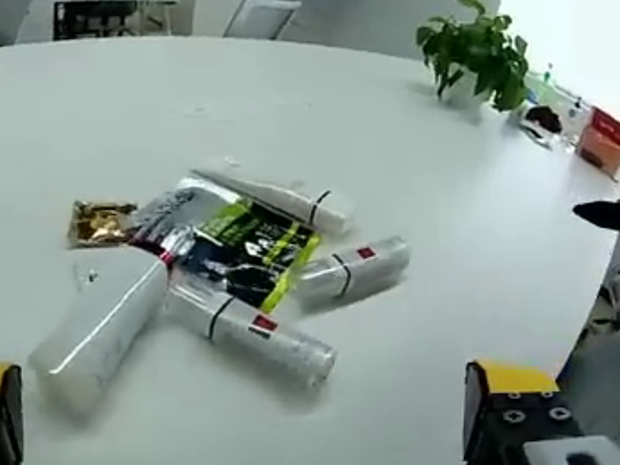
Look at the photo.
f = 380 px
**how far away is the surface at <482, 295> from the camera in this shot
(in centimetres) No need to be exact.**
It's roughly 38 centimetres from the lens.

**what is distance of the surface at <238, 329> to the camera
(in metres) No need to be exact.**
About 0.24 metres.

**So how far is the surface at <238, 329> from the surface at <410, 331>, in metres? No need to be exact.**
Best guess: 0.16 metres.

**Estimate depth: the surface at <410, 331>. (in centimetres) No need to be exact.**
Its depth is about 32 centimetres.

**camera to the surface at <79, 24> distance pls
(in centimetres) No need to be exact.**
Roughly 268 centimetres.

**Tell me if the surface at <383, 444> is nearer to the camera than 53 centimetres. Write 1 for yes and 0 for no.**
1

